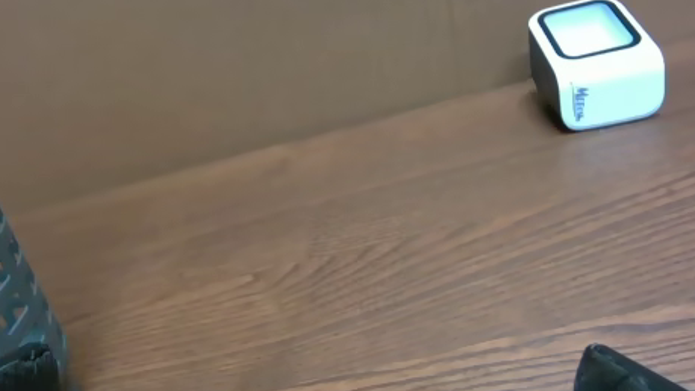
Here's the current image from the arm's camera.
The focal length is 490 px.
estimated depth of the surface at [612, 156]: 0.43m
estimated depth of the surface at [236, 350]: 0.34m
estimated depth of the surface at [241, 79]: 0.59m
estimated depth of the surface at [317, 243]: 0.42m
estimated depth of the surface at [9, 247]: 0.26m
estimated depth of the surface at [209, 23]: 0.56m
